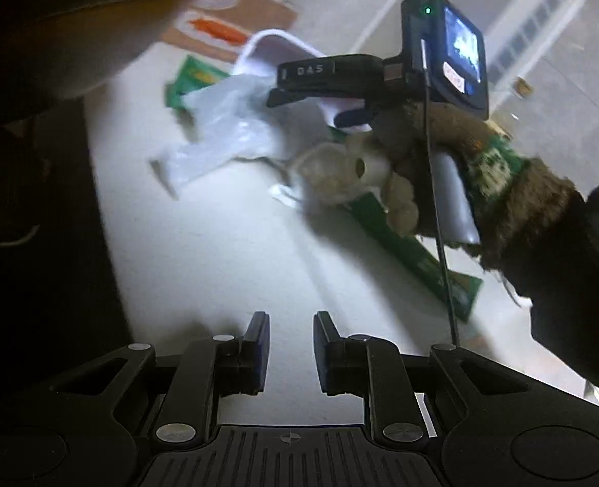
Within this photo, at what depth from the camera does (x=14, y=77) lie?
8.6 cm

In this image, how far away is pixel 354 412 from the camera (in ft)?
0.77

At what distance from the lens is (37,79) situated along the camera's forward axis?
96 millimetres

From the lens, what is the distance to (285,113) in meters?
0.34

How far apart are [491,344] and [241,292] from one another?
13.16 inches

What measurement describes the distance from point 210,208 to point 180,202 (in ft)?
0.08

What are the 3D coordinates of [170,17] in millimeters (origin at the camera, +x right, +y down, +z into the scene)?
(-52, -91, 132)

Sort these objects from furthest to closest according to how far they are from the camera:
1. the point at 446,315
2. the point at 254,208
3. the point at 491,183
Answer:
the point at 446,315 > the point at 254,208 > the point at 491,183

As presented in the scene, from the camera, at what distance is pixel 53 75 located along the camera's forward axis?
0.332ft

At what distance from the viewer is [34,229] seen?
0.568 feet

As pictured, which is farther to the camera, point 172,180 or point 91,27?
point 172,180

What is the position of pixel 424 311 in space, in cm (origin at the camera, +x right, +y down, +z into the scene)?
(12.6, 6.9, 37.6)

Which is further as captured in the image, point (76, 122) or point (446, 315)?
point (446, 315)

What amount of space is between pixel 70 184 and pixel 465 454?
0.804 feet

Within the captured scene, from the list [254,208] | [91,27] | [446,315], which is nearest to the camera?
[91,27]

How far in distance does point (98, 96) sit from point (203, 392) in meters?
0.32

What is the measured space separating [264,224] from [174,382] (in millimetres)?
242

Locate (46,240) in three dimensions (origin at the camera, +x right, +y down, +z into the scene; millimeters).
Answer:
(-135, -1, 176)

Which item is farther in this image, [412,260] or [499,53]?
[499,53]

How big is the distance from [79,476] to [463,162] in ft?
0.85

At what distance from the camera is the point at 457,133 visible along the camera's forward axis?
23.4 cm

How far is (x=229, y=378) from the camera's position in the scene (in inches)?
3.87

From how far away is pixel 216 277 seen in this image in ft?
0.81
